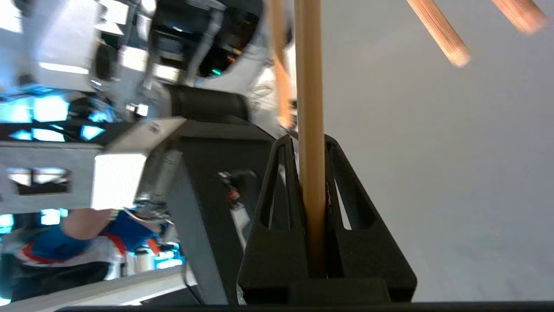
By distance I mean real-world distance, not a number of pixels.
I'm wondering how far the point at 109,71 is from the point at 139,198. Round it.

19 centimeters.

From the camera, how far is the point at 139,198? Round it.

44 centimeters.

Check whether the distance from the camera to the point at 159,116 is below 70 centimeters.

Yes.

